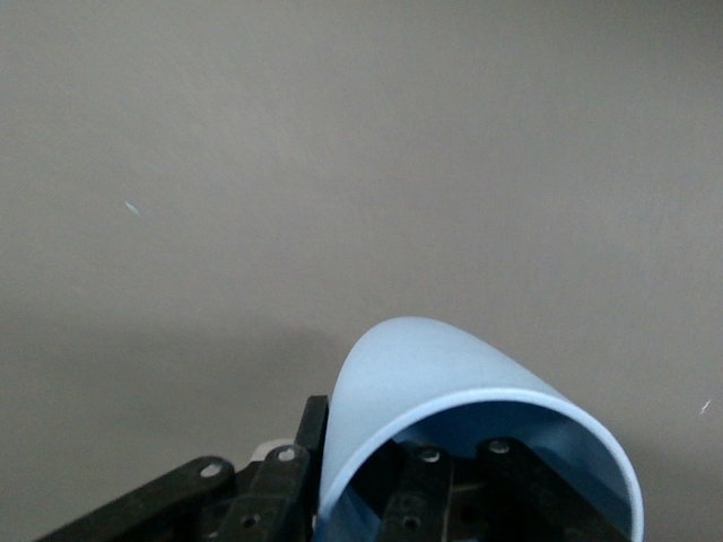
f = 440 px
Question: What distance is point (x=461, y=41) from the camera at?
Answer: 32cm

Question: What distance is point (x=17, y=387) from the camera at?
Answer: 35cm

Question: What distance is point (x=665, y=164) from the camera at?
Answer: 30cm

